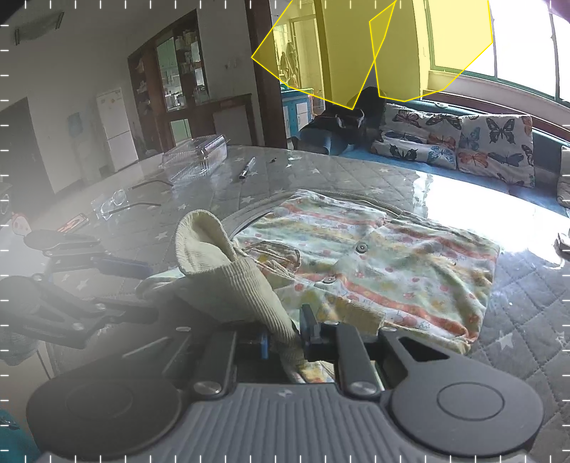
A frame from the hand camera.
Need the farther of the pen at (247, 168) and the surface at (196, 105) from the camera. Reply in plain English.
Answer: That would be the surface at (196, 105).
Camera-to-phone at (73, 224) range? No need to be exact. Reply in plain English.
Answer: I'd estimate 0.5 m.
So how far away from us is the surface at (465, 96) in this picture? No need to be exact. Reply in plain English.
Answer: I'd estimate 1.6 m.
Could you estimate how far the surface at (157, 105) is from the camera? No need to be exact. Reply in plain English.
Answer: About 3.8 m from the camera.
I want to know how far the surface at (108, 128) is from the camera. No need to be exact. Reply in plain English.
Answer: The surface at (108, 128) sits about 3.3 m away.
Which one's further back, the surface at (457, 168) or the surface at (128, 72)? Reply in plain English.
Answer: The surface at (128, 72) lies farther out.
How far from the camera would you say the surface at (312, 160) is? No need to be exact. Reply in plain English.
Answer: I'd estimate 0.6 m.
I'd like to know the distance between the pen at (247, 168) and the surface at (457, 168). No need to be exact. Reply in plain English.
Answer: Best guess: 1.5 m.
